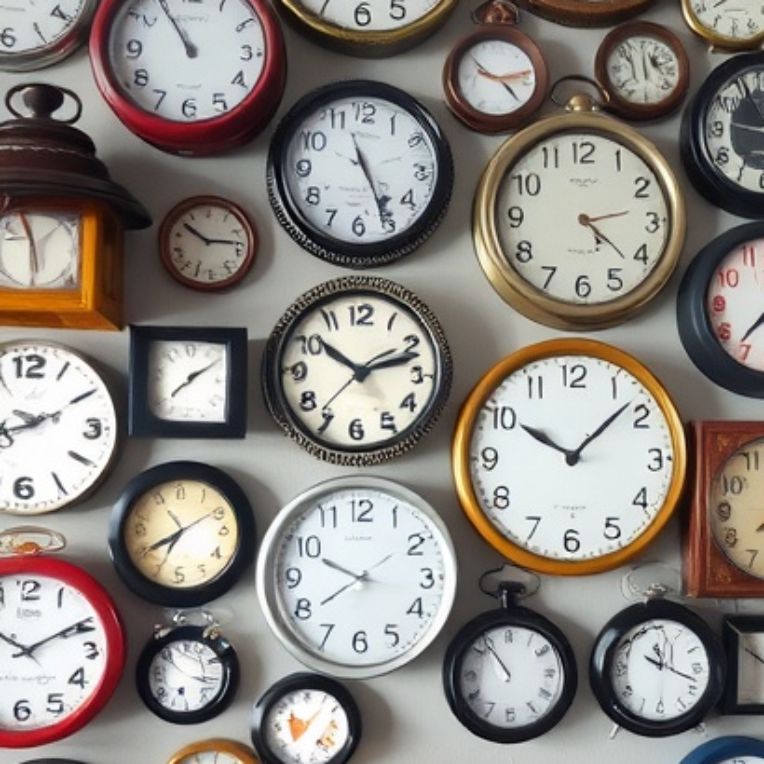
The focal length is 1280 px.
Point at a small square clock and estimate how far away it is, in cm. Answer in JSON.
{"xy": [187, 382], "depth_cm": 132.6}
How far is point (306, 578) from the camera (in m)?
1.353
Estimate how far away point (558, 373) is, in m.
1.397
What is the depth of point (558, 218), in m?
1.400
